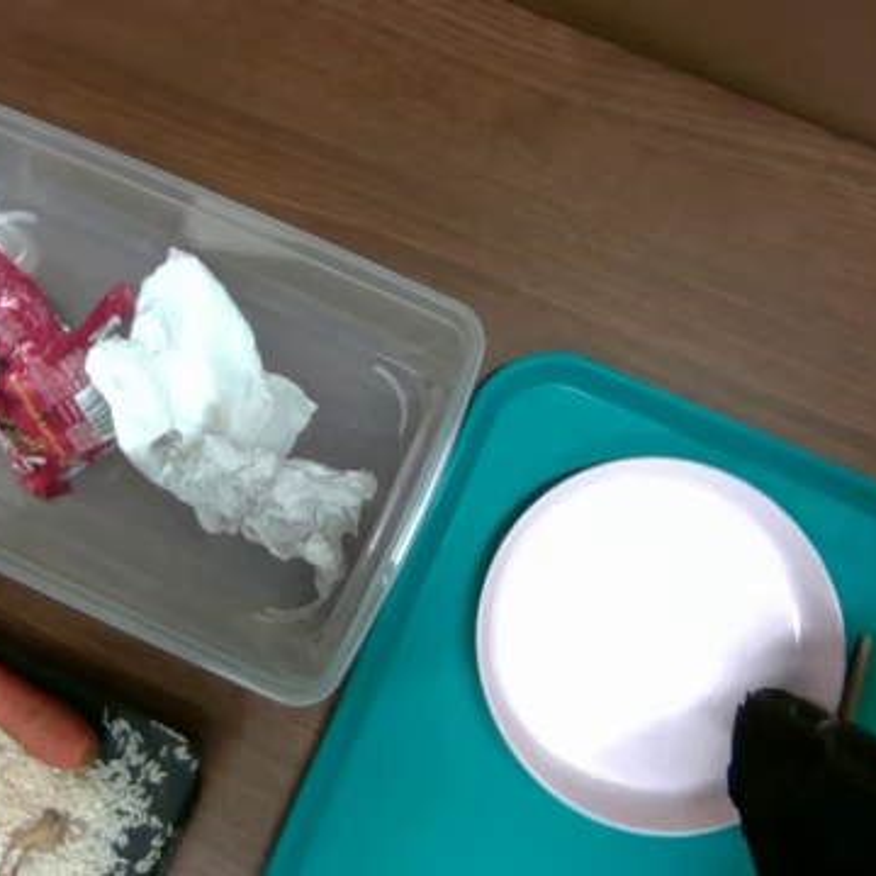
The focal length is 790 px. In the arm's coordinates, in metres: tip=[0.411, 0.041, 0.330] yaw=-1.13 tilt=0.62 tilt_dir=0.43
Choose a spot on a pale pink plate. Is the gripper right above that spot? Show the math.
Pale pink plate: at (658, 609)
Spot straight below the gripper: (352, 603)
Error right in the picture: about 0.164 m
Error up in the picture: about -0.002 m
Picture right, in the arm's axes = (cos(yaw), sin(yaw)) = (cos(-1.13), sin(-1.13)) = (0.427, -0.904)
Picture up, in the arm's axes = (-sin(yaw), cos(yaw)) = (0.904, 0.427)
Move = error right * picture right + error up * picture up = 0.164 * (0.427, -0.904) + (-0.002) * (0.904, 0.427) = (0.068, -0.149) m
New position = tip + move = (0.411, 0.041) + (0.068, -0.149) = (0.479, -0.108) m
Distance to move = sqrt(0.068^2 + (-0.149)^2) = 0.164 m
Lined up (within 0.02 m)? 0.164 >= 0.02, so no
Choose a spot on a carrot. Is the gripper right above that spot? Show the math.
Carrot: at (42, 721)
Spot straight below the gripper: (352, 603)
Error right in the picture: about -0.156 m
Error up in the picture: about -0.060 m
Picture right, in the arm's axes = (cos(yaw), sin(yaw)) = (cos(-1.13), sin(-1.13)) = (0.427, -0.904)
Picture up, in the arm's axes = (-sin(yaw), cos(yaw)) = (0.904, 0.427)
Move = error right * picture right + error up * picture up = -0.156 * (0.427, -0.904) + (-0.060) * (0.904, 0.427) = (-0.121, 0.115) m
New position = tip + move = (0.411, 0.041) + (-0.121, 0.115) = (0.290, 0.156) m
Distance to move = sqrt((-0.121)^2 + 0.115^2) = 0.167 m
Lined up (within 0.02 m)? 0.167 >= 0.02, so no
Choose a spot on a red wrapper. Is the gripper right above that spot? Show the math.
Red wrapper: at (47, 405)
Spot straight below the gripper: (352, 603)
Error right in the picture: about -0.158 m
Error up in the picture: about 0.100 m
Picture right, in the arm's axes = (cos(yaw), sin(yaw)) = (cos(-1.13), sin(-1.13)) = (0.427, -0.904)
Picture up, in the arm's axes = (-sin(yaw), cos(yaw)) = (0.904, 0.427)
Move = error right * picture right + error up * picture up = -0.158 * (0.427, -0.904) + 0.100 * (0.904, 0.427) = (0.023, 0.186) m
New position = tip + move = (0.411, 0.041) + (0.023, 0.186) = (0.434, 0.227) m
Distance to move = sqrt(0.023^2 + 0.186^2) = 0.187 m
Lined up (within 0.02 m)? 0.187 >= 0.02, so no
